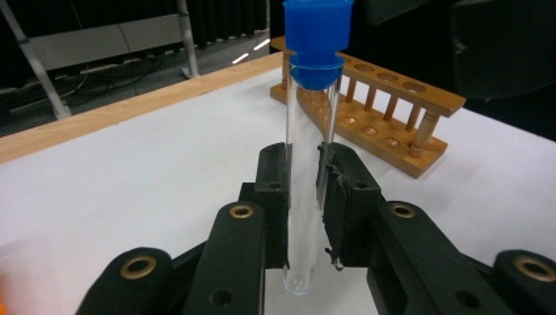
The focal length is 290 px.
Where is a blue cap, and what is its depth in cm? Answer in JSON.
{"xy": [317, 17], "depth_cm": 5.8}
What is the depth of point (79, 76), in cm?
178.4
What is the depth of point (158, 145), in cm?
33.9
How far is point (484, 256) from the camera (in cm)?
23.6
